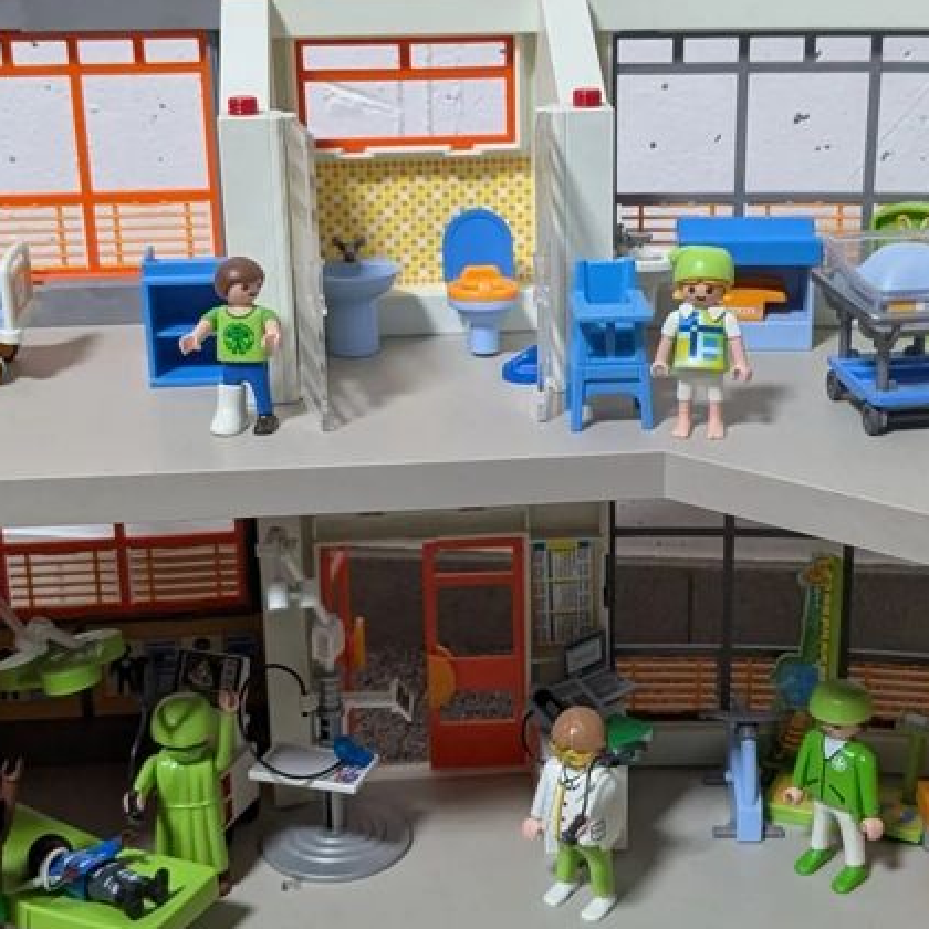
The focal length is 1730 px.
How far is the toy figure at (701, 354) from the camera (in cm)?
50.2
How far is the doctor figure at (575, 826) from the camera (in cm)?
57.2
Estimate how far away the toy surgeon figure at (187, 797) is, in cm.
60.9
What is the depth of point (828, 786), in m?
0.574
